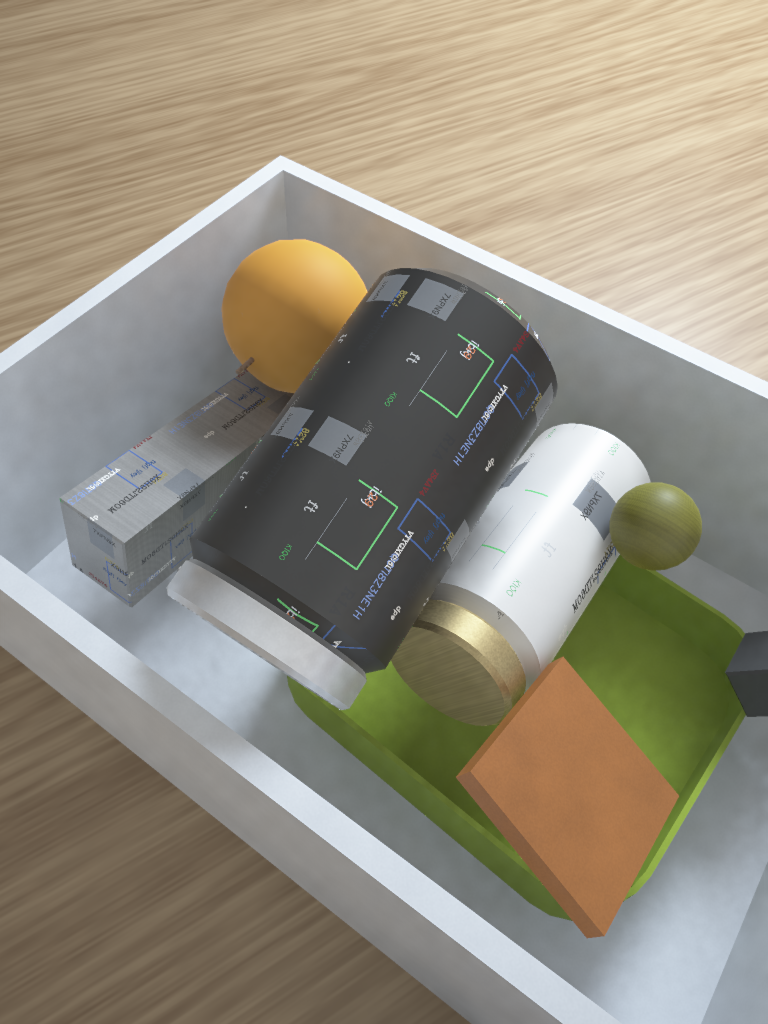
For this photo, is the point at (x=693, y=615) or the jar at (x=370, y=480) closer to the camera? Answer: the jar at (x=370, y=480)
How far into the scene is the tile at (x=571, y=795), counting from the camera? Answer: 28.2 cm
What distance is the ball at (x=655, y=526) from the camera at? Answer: 31.7 cm
